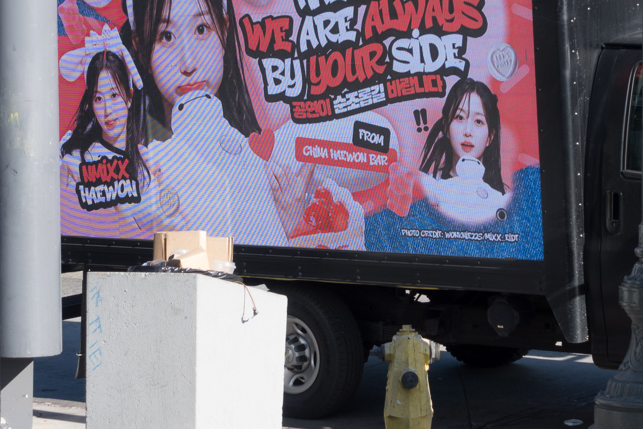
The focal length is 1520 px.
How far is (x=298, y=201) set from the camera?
8.99m

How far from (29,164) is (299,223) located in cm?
166

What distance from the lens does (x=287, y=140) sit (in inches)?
353

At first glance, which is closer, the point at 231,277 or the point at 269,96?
the point at 231,277

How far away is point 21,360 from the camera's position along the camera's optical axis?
8547 millimetres

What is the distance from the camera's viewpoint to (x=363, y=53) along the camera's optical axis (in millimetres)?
8669

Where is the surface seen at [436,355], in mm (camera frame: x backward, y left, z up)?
(-8460, -638, -786)

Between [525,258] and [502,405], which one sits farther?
[502,405]

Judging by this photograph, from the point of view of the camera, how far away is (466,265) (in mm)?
8416

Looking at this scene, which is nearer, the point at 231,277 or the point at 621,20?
the point at 231,277

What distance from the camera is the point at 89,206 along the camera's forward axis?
9.83m

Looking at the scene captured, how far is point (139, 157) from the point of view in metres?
9.55

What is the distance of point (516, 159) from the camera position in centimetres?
819

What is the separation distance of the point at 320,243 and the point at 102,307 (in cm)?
221

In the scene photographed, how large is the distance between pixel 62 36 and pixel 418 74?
266 centimetres

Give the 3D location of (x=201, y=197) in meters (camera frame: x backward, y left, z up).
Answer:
(-9.34, 0.73, 0.11)

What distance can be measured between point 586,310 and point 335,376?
1.66 meters

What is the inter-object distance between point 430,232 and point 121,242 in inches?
86.6

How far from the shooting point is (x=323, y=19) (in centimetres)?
879

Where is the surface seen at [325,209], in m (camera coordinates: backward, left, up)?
(-8.88, -0.02, 0.03)

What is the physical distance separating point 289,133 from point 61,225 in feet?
6.03
